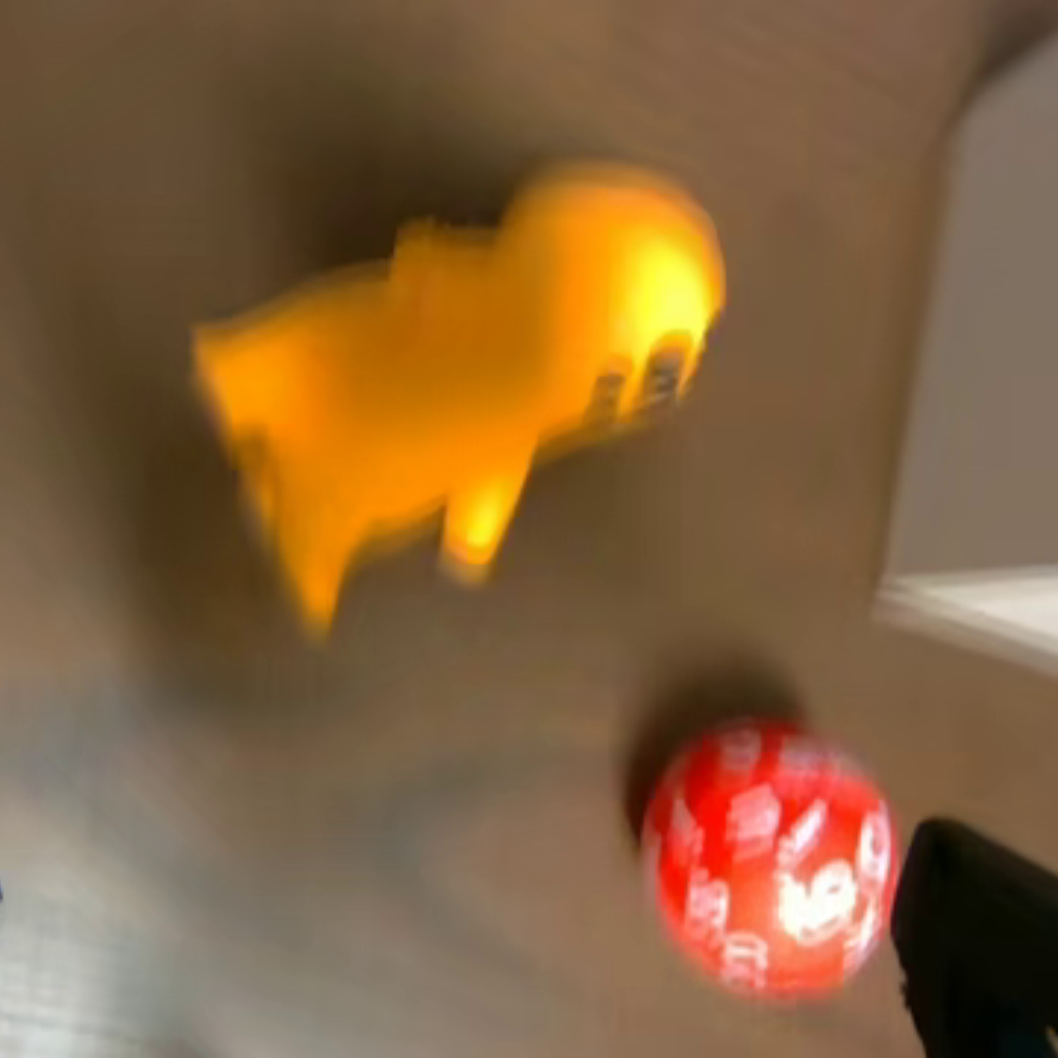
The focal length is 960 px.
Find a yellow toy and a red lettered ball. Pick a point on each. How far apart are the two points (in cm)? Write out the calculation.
Yellow toy: pixel (489, 348), depth ≈ 22.0 cm
Red lettered ball: pixel (768, 847), depth ≈ 22.6 cm
Gap in the image plane ≈ 13.5 cm
Depth gap = 22.6 - 22.0 = 0.6 cm
Total distance = √(gap in the image plane² + depth gap²) = √(13.5² + 0.6²) = 13.5 cm
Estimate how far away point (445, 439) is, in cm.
22.3
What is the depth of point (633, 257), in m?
0.23
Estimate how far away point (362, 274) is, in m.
0.28
